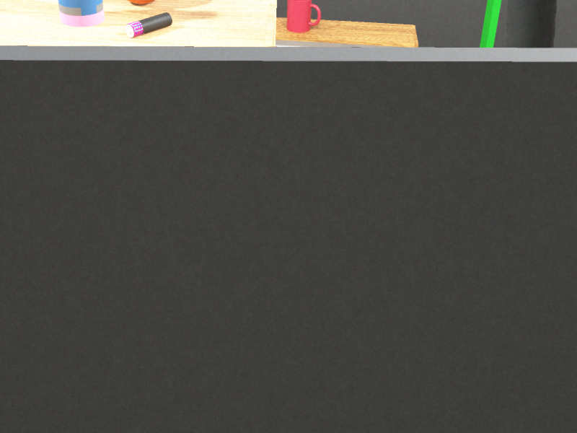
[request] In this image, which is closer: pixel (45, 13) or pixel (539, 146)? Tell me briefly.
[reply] Closer: pixel (539, 146)
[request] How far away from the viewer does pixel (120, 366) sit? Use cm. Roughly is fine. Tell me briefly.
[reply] Estimated at 54 cm.
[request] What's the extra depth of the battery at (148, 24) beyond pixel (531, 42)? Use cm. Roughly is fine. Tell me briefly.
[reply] Around 18 cm, I think.
